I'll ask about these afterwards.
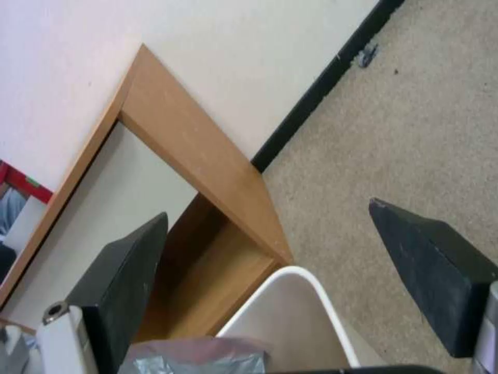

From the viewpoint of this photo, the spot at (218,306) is 62 cm away.
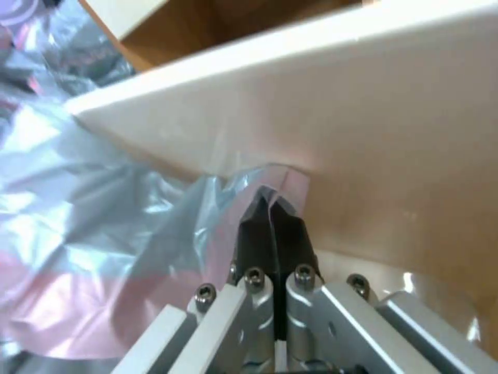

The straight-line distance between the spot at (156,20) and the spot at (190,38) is 11 cm.
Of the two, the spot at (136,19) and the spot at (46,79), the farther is the spot at (46,79).
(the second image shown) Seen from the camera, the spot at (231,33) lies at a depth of 68 cm.
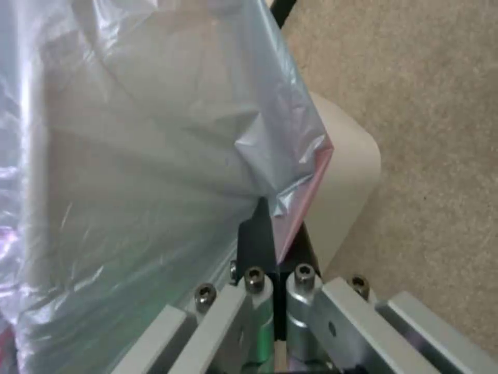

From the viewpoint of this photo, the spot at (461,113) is 34 cm away.
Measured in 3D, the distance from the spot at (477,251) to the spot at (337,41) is 40 cm.
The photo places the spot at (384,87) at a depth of 44 cm.
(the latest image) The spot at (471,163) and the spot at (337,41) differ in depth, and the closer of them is the spot at (471,163).
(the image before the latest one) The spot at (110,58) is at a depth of 79 cm.
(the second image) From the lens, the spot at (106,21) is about 41 cm away.
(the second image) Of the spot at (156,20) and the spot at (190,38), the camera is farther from the spot at (190,38).
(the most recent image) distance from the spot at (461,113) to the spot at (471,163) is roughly 6 cm
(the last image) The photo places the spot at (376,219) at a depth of 39 cm.
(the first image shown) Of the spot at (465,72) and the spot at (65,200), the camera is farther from the spot at (465,72).
